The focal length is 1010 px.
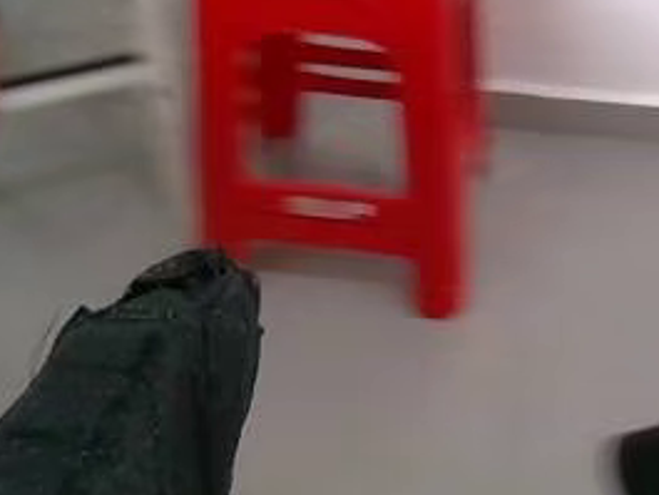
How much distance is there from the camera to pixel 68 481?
0.229 feet

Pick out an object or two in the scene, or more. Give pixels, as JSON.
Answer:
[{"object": "red stool", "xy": [339, 50]}]

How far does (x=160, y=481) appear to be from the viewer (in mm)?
79

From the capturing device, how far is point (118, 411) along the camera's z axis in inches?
3.00

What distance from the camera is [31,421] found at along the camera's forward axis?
0.076m

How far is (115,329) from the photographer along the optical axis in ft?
0.284

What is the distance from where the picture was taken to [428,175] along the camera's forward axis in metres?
0.994

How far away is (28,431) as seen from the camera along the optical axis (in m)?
0.075

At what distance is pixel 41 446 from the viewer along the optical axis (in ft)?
0.239

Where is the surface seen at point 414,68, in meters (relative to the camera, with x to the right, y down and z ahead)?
(0.080, -0.169, 0.944)
